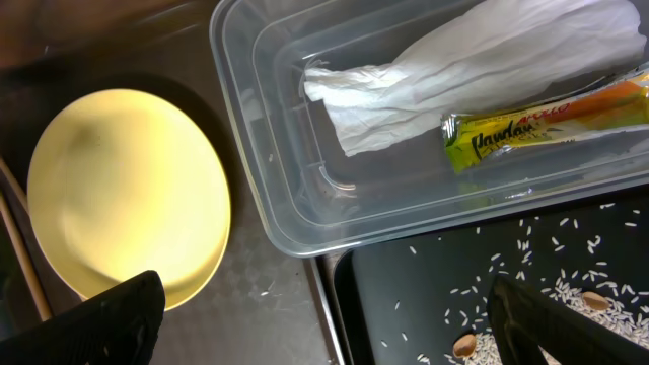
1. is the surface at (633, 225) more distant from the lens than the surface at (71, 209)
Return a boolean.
False
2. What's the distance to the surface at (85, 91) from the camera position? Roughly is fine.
Around 29 cm
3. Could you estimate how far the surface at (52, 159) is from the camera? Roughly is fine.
Around 28 cm
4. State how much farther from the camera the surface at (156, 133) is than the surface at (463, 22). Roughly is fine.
Around 6 cm
